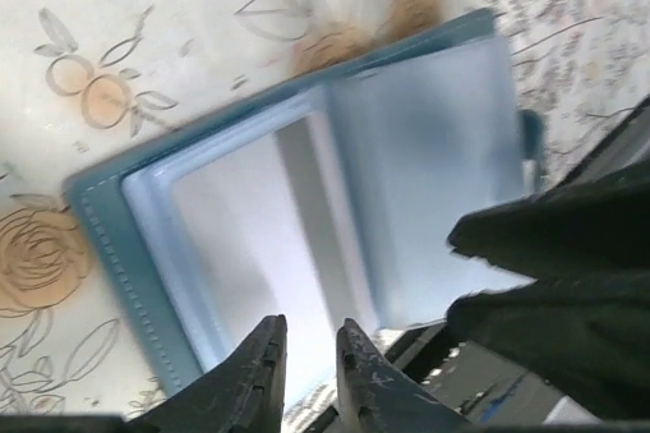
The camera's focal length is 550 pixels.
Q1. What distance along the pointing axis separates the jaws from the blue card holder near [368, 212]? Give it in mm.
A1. roughly 50 millimeters

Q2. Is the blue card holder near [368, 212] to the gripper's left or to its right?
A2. right

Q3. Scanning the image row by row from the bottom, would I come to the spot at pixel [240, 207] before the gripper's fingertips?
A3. no

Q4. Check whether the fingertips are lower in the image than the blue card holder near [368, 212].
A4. yes

